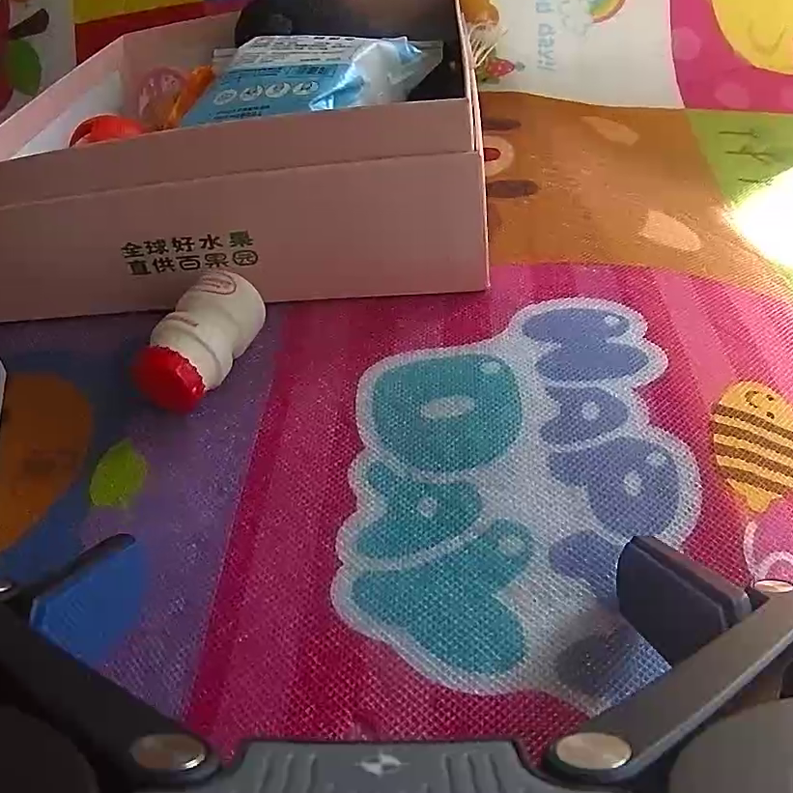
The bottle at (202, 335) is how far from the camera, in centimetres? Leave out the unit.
20.5
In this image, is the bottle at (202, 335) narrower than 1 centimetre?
no
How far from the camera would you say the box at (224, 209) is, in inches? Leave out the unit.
8.8
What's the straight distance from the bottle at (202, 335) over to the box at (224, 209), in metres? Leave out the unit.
0.046
